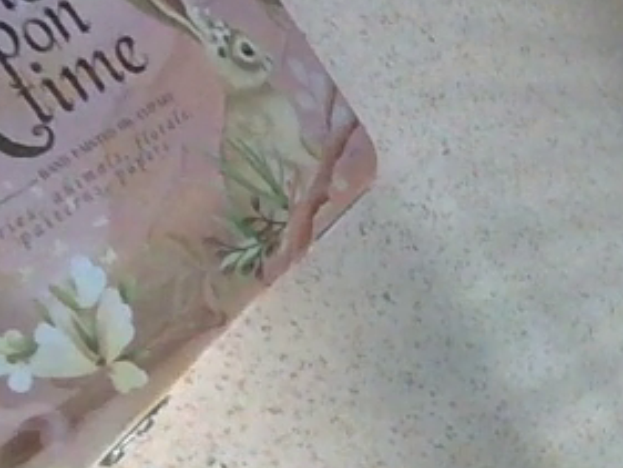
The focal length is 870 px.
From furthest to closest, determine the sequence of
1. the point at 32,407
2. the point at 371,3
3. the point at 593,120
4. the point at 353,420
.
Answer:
the point at 593,120 → the point at 371,3 → the point at 353,420 → the point at 32,407

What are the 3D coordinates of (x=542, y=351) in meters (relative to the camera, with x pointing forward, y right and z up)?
(0.455, 0.122, -0.062)

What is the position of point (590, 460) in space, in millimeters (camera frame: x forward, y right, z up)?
(453, 146, -118)

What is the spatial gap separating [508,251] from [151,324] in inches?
11.39

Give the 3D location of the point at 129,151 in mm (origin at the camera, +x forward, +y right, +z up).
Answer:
(222, -46, 21)

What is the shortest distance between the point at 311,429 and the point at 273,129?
0.448ft

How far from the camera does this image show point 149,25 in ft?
0.778

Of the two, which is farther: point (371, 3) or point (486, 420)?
point (371, 3)

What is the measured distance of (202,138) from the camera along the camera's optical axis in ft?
0.781

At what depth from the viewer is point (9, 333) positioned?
19.1cm

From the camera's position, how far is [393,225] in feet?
1.344

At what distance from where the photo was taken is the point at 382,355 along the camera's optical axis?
14.89 inches

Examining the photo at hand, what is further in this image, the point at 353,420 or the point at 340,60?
the point at 340,60

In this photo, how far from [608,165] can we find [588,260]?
0.090 m

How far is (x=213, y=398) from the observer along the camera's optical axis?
12.56 inches

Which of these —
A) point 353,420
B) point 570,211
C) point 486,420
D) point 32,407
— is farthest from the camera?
point 570,211

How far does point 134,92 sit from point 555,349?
311mm

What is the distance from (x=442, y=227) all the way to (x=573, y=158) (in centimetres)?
15.3

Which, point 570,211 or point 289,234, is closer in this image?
point 289,234

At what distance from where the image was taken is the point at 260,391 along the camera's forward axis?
0.333 metres

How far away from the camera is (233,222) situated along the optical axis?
0.237m

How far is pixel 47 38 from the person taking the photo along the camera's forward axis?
0.216 m
